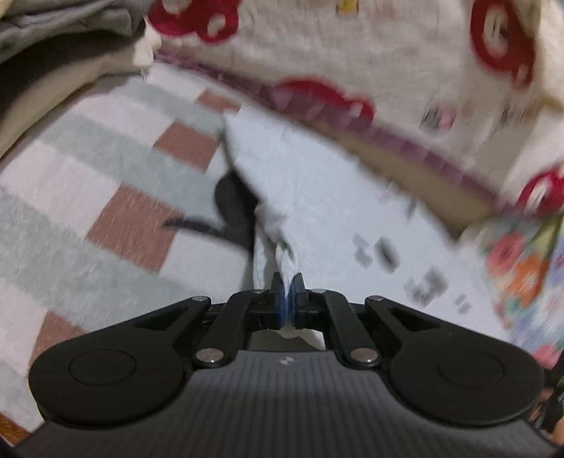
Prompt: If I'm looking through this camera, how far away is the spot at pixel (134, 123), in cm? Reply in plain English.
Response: The spot at pixel (134, 123) sits 27.1 cm from the camera.

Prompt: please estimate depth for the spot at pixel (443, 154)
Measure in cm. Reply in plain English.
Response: The spot at pixel (443, 154) sits 49.2 cm from the camera.

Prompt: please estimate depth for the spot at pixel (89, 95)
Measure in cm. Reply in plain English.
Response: The spot at pixel (89, 95) lies at roughly 24.6 cm from the camera.

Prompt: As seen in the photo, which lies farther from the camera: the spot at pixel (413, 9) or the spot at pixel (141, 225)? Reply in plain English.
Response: Out of the spot at pixel (413, 9) and the spot at pixel (141, 225), the one further from the camera is the spot at pixel (413, 9).

